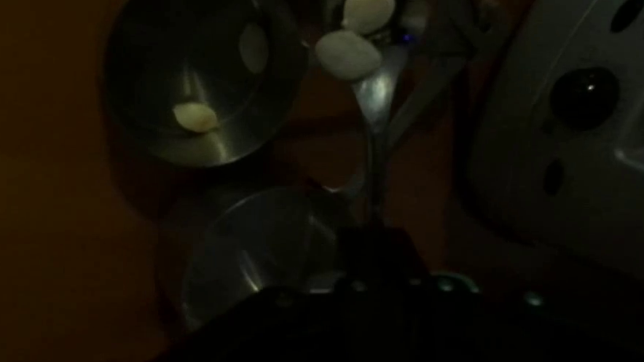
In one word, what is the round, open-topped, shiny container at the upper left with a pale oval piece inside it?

Bowl

Please tell me the depth of the spot at pixel (44, 332) as seen from the camera. I need it in centimeters. Answer in a sentence.

The range from the camera to the spot at pixel (44, 332) is 24.2 cm.

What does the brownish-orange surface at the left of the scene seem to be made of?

Possibly wood

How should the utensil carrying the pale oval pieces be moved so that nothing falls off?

Keep it level and move it slowly until it is over a container.

